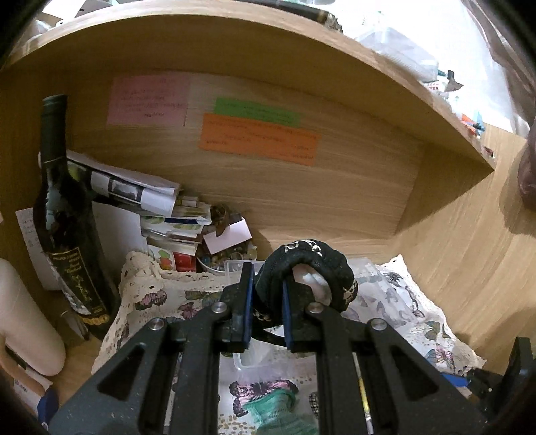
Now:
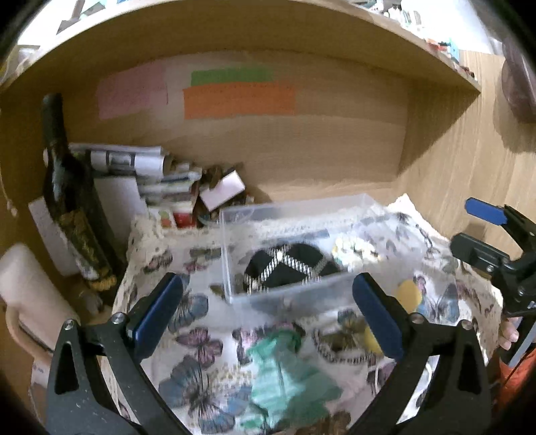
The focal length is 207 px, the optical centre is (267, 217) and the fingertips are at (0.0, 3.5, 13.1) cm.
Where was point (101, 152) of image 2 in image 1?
[104, 175]
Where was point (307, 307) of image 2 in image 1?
[301, 368]
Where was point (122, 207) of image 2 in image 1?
[120, 238]
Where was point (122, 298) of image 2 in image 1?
[113, 336]
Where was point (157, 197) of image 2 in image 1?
[161, 237]
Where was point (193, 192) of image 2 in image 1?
[199, 237]
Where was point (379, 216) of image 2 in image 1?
[372, 276]
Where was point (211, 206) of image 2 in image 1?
[213, 250]
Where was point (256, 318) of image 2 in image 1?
[253, 375]
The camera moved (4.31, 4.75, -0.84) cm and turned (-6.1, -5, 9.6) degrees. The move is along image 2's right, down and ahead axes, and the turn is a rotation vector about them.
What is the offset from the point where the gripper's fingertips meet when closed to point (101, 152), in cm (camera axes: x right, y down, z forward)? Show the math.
Same point in image 1: (104, 175)
Lens distortion: too large to triangulate
Depth by eye ≈ 19.2 cm
Right of the camera ≈ -21.6 cm
Down from the camera ≈ -8.4 cm
From the fingertips = (right, down, depth) − fingertips = (-21.6, -8.4, 19.2) − (0.0, 3.5, 13.1) = (-21.6, -11.9, 6.1) cm
If I closed now, would that point be between the fingertips? no
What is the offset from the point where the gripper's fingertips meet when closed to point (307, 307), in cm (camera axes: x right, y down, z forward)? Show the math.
Same point in image 1: (301, 368)
Lens distortion: too large to triangulate
Depth by eye ≈ 20.5 cm
Right of the camera ≈ 4.3 cm
Down from the camera ≈ 9.8 cm
From the fingertips = (right, down, depth) − fingertips = (4.3, 9.8, 20.5) − (0.0, 3.5, 13.1) = (4.3, 6.3, 7.4) cm
If I closed now, would that point be between the fingertips? no
